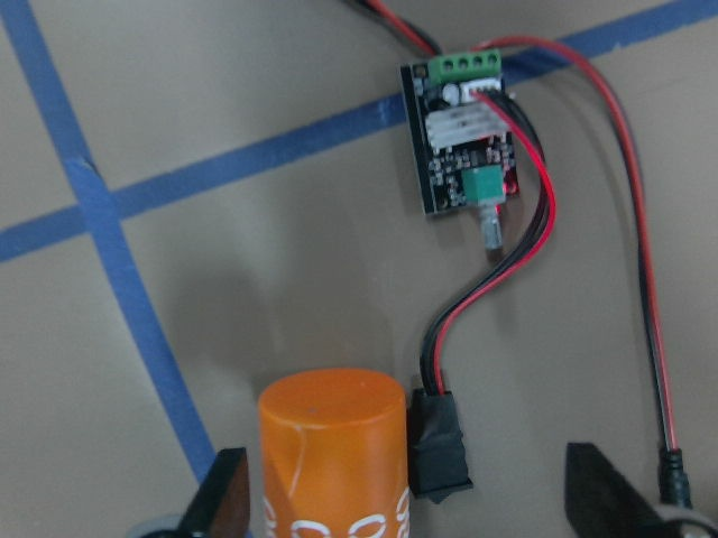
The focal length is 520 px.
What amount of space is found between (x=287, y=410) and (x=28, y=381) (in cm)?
9.4

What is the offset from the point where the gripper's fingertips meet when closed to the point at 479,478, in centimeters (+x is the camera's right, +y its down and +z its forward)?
(3.2, 2.1, 3.8)

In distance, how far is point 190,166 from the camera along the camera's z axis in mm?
170

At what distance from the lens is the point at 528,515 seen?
202 mm

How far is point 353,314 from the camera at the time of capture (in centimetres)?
18.4

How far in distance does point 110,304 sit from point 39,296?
2.3 centimetres

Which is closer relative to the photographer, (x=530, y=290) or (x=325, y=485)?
(x=325, y=485)

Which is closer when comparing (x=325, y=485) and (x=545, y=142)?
(x=325, y=485)

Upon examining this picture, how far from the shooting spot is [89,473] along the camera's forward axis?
7.18 inches

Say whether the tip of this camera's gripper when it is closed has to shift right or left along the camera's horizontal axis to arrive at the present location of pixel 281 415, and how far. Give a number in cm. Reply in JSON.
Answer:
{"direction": "left", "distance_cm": 3.6}

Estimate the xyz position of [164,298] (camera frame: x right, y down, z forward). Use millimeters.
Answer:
(-67, 9, 176)

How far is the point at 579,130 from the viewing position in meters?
0.182

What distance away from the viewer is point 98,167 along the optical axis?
16.8 centimetres

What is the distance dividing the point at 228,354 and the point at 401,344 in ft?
0.200

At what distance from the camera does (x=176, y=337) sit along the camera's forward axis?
179 mm

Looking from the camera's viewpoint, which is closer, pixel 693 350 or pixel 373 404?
pixel 373 404

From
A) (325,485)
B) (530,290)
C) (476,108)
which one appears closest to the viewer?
(325,485)

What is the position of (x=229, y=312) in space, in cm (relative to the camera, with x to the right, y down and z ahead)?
(-4.6, 1.4, 17.9)

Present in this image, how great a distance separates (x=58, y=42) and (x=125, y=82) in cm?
2.3

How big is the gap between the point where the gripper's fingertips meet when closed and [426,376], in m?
0.034

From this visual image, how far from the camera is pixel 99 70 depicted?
16.4cm

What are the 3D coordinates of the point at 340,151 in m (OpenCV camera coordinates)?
(-0.007, -0.040, 0.175)

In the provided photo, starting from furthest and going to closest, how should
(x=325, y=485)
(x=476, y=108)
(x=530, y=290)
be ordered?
(x=530, y=290)
(x=476, y=108)
(x=325, y=485)

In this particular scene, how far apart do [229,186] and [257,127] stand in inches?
0.85

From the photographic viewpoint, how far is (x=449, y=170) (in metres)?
0.175

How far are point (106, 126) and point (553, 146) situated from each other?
0.149 metres

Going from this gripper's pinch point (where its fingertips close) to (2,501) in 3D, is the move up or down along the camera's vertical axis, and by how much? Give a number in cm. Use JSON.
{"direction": "down", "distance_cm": 2.3}
